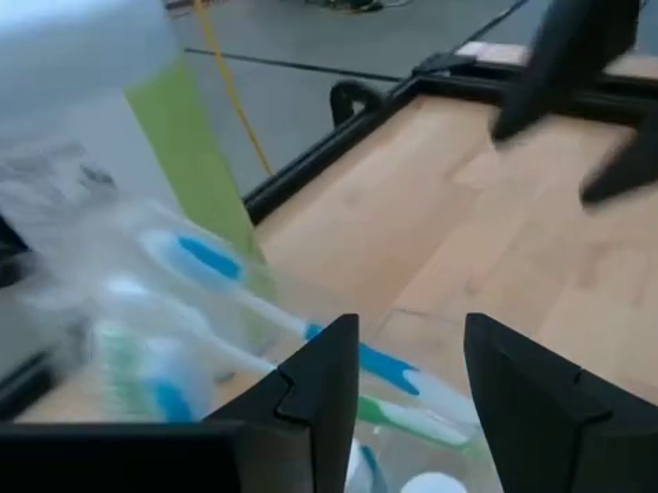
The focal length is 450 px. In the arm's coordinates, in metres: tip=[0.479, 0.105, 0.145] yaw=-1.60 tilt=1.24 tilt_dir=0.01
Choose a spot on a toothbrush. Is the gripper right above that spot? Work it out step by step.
Toothbrush: pixel (189, 258)
Going straight down, the gripper lands: below the picture
Error right in the picture ≈ -0.064 m
Error up in the picture ≈ 0.028 m
Picture right, in the arm's axes = (cos(yaw), sin(yaw)) = (cos(-1.60), sin(-1.60)) = (-0.029, -1.000)
Picture up, in the arm's axes = (-sin(yaw), cos(yaw)) = (1.000, -0.029)
Move = error right · picture right + error up · picture up = -0.064 · (-0.029, -1.000) + 0.028 · (1.000, -0.029) = (0.030, 0.063) m
Target = tip + move = (0.479, 0.105) + (0.030, 0.063) = (0.509, 0.168) m
Distance to move = √(0.030² + 0.063²) = 0.070 m
Lined up (within 0.02 m)? 0.070 ≥ 0.02, so no
